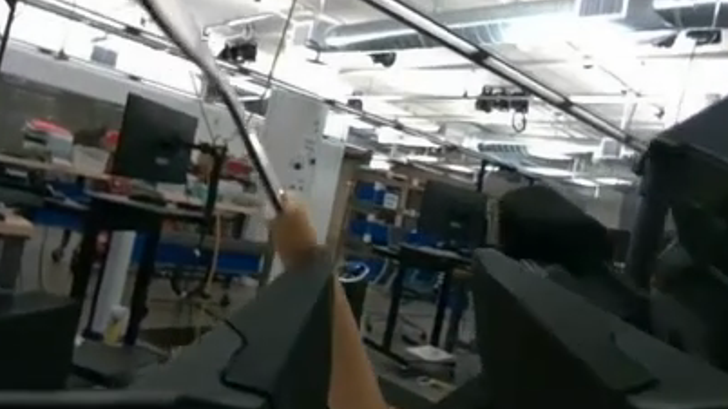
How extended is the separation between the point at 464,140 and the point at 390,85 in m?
0.89

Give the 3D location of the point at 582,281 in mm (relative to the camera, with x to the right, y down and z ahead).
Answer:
(65, 23, 179)

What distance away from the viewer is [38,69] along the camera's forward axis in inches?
204.50

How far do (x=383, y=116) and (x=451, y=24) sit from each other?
1630 millimetres

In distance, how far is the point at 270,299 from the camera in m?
0.08

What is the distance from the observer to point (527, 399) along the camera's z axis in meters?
0.08

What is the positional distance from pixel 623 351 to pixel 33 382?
2.69 m

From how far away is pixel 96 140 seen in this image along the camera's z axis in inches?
210.99

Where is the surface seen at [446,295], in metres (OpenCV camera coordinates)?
(0.675, 0.749, 4.920)

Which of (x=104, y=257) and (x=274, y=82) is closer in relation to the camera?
(x=104, y=257)

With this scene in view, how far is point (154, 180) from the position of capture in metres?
3.09

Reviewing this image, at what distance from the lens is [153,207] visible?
10.218ft

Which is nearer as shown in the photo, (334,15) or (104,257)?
(104,257)

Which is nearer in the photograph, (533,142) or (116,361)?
(116,361)

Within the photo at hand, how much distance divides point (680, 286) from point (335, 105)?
225.40 inches

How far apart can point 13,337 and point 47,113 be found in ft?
12.31

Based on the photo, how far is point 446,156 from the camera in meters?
5.67

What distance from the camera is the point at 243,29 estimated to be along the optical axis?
554.4cm

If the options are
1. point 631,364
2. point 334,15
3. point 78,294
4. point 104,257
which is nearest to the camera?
point 631,364

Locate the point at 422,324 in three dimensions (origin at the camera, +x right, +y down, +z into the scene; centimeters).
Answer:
(50.8, 104.4, 520.8)

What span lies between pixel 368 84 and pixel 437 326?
7.789ft

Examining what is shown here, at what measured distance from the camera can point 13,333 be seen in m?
2.12

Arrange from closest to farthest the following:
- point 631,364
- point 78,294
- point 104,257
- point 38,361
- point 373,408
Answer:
1. point 631,364
2. point 373,408
3. point 38,361
4. point 78,294
5. point 104,257
